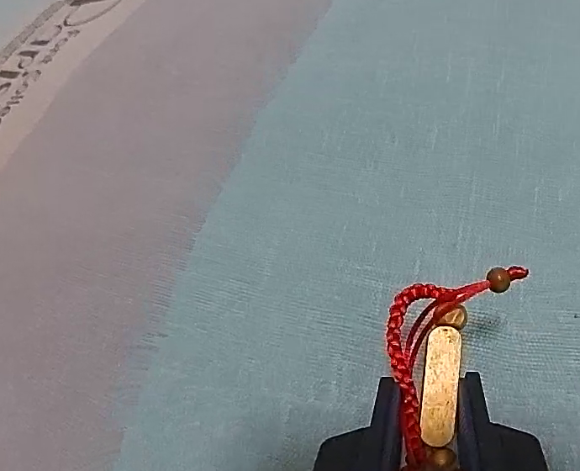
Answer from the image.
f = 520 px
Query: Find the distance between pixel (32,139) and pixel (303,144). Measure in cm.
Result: About 16.5 centimetres.
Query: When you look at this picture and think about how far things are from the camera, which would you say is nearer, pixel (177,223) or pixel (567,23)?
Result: Pixel (177,223).
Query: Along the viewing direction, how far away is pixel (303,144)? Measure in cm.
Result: About 20.4 centimetres.
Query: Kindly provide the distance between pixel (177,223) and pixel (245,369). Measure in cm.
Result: About 6.8 centimetres.
